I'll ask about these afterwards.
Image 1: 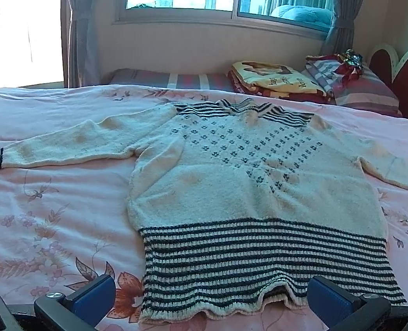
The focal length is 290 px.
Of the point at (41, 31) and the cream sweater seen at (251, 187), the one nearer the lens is the cream sweater seen at (251, 187).
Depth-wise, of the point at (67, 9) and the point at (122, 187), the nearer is the point at (122, 187).
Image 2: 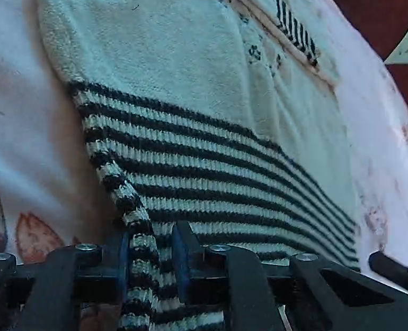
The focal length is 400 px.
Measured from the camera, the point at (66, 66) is 0.16 m away.
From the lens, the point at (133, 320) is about 0.13 m away.
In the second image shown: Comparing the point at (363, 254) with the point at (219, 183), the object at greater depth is the point at (363, 254).
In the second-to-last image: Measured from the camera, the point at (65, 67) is 2.00 m away.
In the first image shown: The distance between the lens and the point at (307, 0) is 3.09 m.
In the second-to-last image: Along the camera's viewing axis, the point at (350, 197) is 0.43 m out.
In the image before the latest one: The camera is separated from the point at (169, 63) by 2.12 m.
